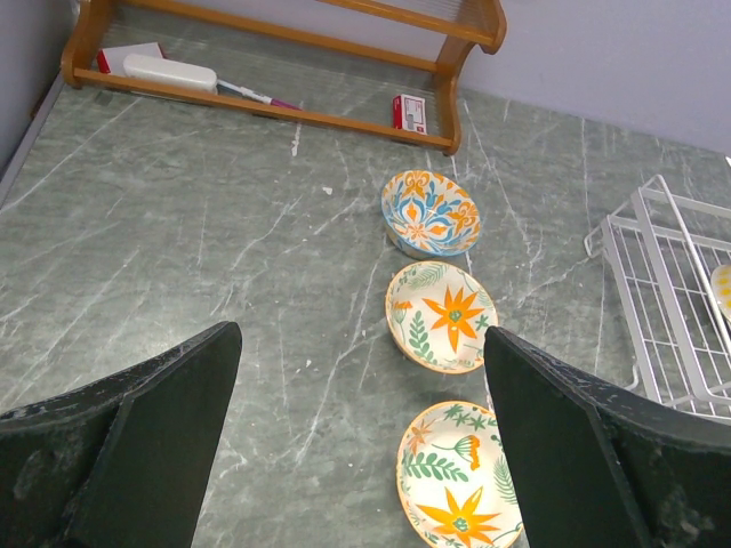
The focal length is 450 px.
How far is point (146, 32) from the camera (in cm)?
59.7
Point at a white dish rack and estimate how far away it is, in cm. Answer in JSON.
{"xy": [660, 259], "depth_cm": 49.3}
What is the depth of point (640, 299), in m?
0.604
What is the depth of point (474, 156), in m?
0.657
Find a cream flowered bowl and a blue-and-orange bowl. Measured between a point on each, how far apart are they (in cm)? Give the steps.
Cream flowered bowl: pixel (440, 313), depth: about 49.2 cm
Blue-and-orange bowl: pixel (430, 214), depth: about 55.8 cm
Gap across the image: about 11.8 cm
Depth gap = 55.8 - 49.2 = 6.6 cm
Distance = sqrt(gap across the image^2 + depth gap^2) = sqrt(11.8^2 + 6.6^2) = 13.5 cm
